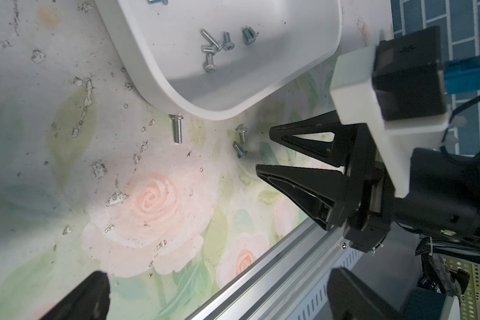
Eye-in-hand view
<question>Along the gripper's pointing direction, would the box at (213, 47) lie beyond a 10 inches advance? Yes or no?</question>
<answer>No.</answer>
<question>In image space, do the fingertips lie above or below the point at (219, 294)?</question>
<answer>Above.</answer>
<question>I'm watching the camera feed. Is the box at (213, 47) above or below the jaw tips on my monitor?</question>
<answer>Above.</answer>
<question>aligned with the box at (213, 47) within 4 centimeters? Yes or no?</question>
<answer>No.</answer>
